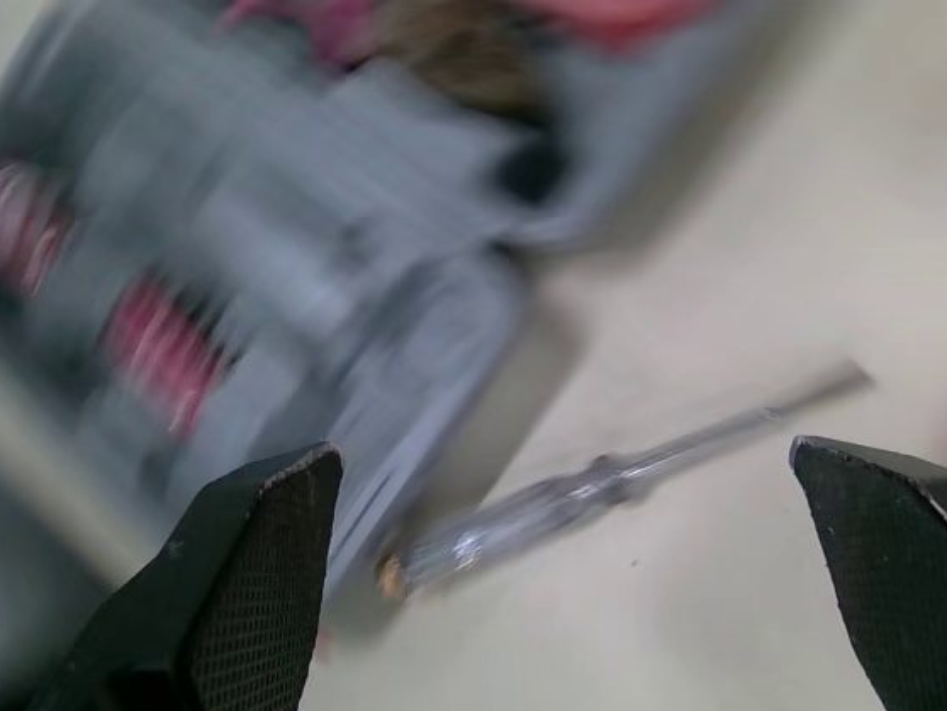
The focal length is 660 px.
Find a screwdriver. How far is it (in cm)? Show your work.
Pixel: (549, 508)
Edge pixels: (378, 581), (866, 373)
Size in the image = sqrt((866 - 378)**2 + (581 - 373)**2) = 530 px
Physical size ~ 12.7 cm
Depth = focal length * physical size / size in the image = 660 * 12.7 / 530 = 15.8 cm
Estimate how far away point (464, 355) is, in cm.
16.1
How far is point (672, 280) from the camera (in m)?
0.163
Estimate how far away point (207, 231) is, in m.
0.198
